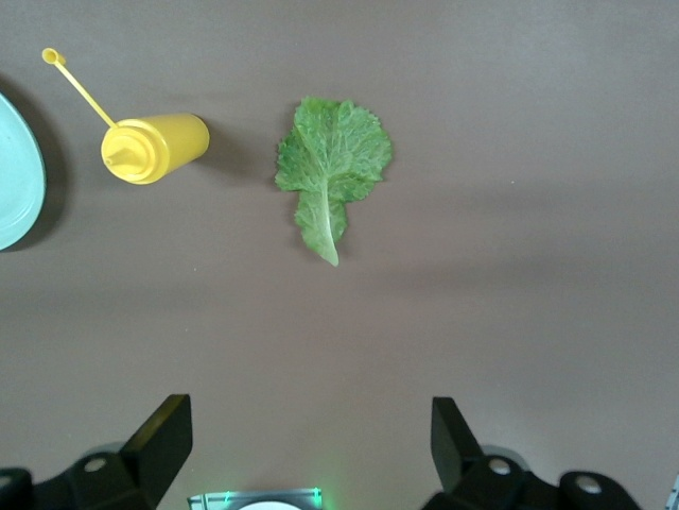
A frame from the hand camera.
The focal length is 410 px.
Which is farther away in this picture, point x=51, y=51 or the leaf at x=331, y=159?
Farther: the leaf at x=331, y=159

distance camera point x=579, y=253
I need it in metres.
Depth: 0.500 m.

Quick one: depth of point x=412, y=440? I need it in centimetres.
Around 59.1 cm.

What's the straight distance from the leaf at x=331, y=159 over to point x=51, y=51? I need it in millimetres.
Looks like 245 mm.

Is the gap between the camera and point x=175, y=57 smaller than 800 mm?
yes

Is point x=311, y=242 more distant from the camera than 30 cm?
yes

